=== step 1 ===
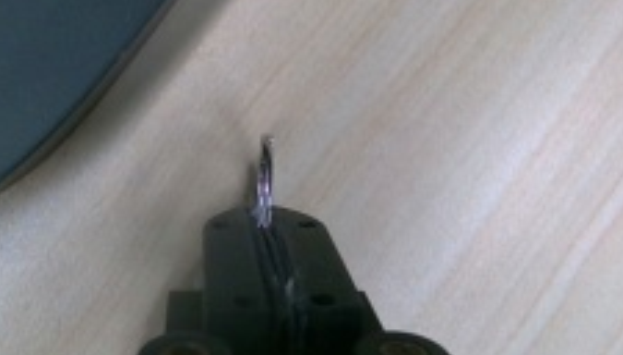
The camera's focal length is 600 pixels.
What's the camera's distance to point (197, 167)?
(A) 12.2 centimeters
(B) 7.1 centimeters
A
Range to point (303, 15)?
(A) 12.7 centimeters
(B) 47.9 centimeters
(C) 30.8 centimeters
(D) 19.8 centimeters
A
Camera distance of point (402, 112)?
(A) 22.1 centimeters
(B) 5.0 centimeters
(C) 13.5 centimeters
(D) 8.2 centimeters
C
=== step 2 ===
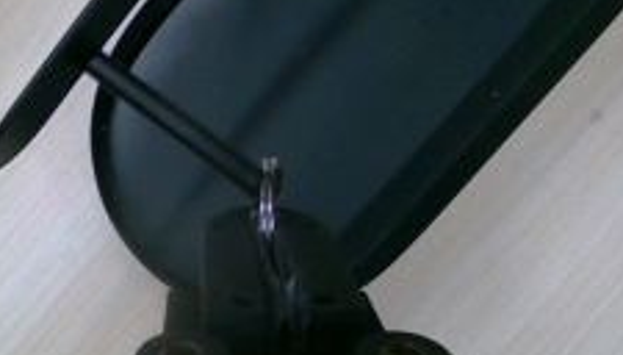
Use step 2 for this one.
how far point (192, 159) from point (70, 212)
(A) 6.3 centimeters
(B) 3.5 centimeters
A
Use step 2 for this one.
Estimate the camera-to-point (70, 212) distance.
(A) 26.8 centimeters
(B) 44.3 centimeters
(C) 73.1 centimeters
A
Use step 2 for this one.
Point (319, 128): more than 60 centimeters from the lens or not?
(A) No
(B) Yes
A
